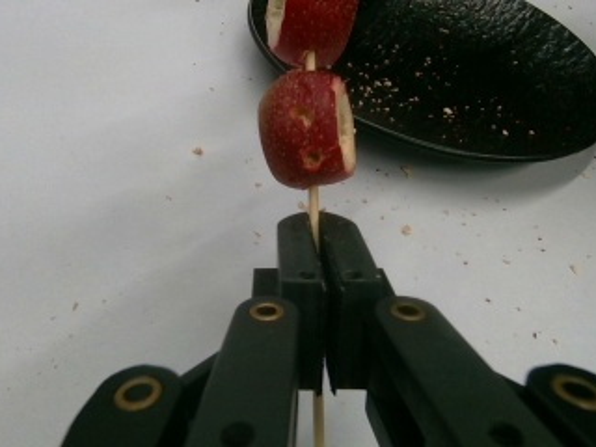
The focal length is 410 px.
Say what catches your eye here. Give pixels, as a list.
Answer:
- thin wooden skewer (311, 200)

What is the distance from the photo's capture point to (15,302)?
126mm

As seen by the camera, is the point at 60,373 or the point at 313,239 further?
the point at 60,373

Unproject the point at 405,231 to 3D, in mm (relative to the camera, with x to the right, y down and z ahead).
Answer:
(45, 4, 173)

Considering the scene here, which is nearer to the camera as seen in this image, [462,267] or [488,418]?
[488,418]

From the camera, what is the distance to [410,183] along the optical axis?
0.191m

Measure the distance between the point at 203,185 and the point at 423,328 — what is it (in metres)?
0.124

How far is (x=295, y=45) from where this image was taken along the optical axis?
9.3 cm

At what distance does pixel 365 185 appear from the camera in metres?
0.186

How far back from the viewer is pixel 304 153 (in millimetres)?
82

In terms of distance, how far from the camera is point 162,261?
0.145 metres

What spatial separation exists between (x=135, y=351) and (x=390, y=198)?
12.1 centimetres

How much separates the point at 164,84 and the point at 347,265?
16.8 centimetres

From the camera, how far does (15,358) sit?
0.382 feet

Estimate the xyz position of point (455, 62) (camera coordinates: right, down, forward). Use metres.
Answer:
(0.095, -0.098, 0.250)

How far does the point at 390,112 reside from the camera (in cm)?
19.9

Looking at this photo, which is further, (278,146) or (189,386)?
(278,146)

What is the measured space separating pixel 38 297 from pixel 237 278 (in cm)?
6.7
